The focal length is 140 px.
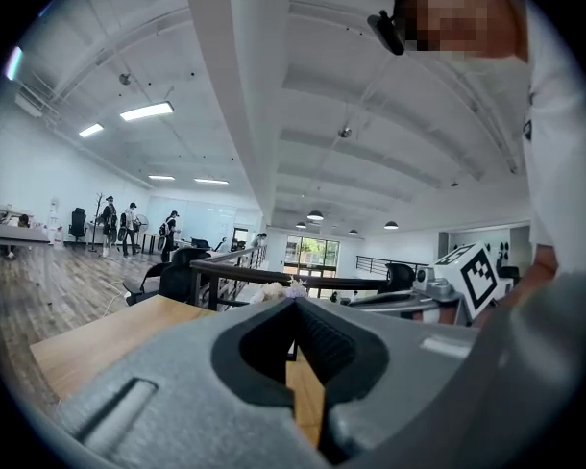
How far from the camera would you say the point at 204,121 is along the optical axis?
8.253ft

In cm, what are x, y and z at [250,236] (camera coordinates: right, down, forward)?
(-162.0, 9.5, 537.1)

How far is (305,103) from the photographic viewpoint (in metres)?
2.103

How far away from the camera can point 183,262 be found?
0.928m

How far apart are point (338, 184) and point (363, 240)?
3850 millimetres

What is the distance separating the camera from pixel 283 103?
2139 mm

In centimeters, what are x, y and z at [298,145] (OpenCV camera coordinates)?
(13.1, -226.6, 332.8)

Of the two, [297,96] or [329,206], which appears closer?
[297,96]

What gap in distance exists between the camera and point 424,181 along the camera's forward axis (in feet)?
11.629

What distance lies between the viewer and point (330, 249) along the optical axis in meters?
6.773

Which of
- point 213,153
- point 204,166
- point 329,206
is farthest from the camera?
point 329,206

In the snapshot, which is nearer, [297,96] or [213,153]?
[297,96]

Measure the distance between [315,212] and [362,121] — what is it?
290.7 centimetres

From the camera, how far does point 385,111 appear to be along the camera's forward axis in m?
1.792

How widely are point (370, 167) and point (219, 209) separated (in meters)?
5.424

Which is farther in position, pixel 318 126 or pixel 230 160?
pixel 230 160

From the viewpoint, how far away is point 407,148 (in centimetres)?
267.0

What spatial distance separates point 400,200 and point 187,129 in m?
7.566

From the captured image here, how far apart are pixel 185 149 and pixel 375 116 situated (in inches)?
198.27

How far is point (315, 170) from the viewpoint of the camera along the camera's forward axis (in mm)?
4397

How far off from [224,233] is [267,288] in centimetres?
522.9

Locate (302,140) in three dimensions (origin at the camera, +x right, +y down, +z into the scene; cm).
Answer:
(21.6, -225.9, 310.9)

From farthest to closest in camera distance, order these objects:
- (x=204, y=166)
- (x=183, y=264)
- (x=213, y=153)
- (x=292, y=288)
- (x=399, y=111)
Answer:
(x=204, y=166) > (x=213, y=153) > (x=399, y=111) > (x=183, y=264) > (x=292, y=288)
